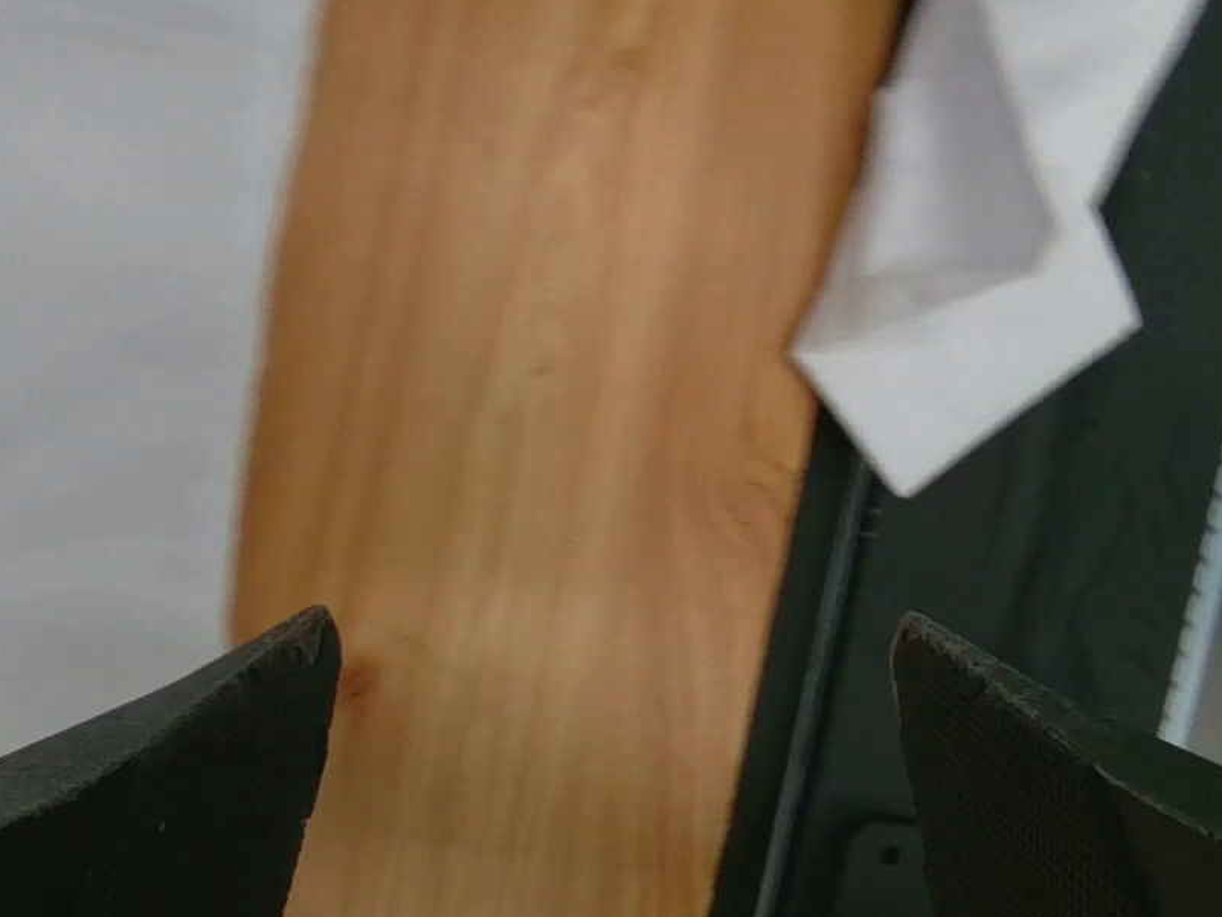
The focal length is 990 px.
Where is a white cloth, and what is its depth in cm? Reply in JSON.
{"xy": [974, 301], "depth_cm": 27.7}
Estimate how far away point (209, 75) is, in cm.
24.6
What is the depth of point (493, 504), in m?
0.27
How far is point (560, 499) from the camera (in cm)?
27.8
